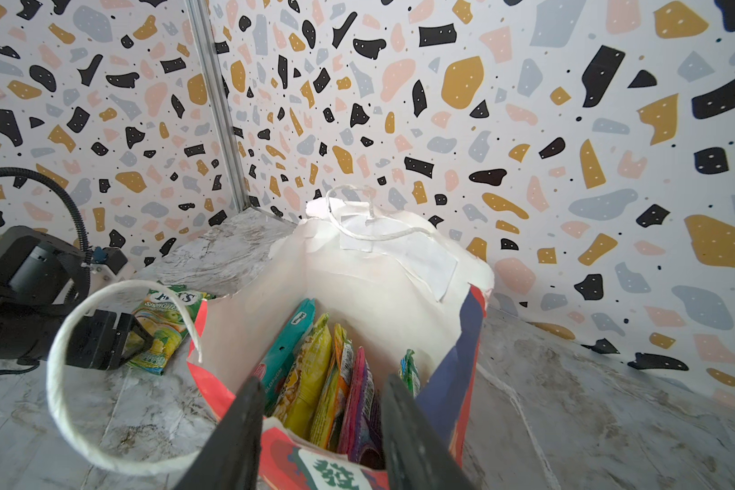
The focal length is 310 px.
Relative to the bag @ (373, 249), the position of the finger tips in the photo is lower.
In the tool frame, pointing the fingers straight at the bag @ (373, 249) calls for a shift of 5 cm right and 8 cm down.
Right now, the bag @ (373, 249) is 22 cm from the gripper tips.
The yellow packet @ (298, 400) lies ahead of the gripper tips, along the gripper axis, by 12 cm.
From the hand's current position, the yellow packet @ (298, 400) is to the left.
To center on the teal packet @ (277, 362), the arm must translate left.
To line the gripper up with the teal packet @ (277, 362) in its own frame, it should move 5 cm left and 18 cm down.
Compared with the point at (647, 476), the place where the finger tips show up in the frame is higher.
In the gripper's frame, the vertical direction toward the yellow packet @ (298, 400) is down.
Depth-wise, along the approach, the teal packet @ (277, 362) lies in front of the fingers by 16 cm.
